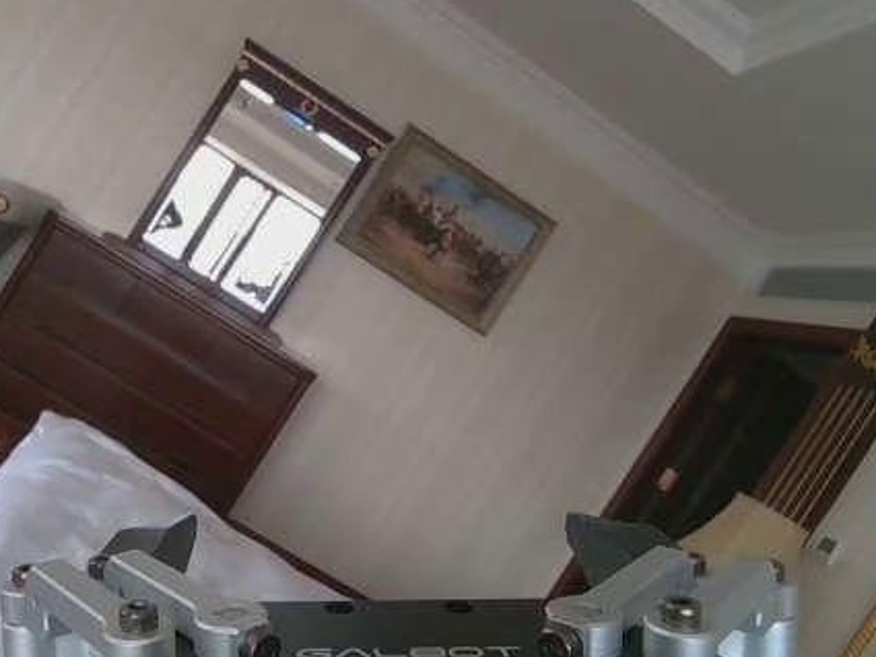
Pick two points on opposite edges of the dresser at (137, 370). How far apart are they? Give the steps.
True size ≈ 113.0 cm
Edges: (4, 291), (268, 448)
Size in the image = sqrt((268 - 4)^2 + (448 - 291)^2) = 307 px
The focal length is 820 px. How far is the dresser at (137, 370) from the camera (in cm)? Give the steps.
Distance from the camera = focal length * true size / size in the image = 820 * 113.0 / 307 = 301.8 cm
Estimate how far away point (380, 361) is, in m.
3.625
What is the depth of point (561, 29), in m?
3.070
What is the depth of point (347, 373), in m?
3.611
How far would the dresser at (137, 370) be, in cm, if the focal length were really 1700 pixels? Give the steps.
Distance from the camera = focal length * true size / size in the image = 1700 * 113.0 / 307 = 625.7 cm
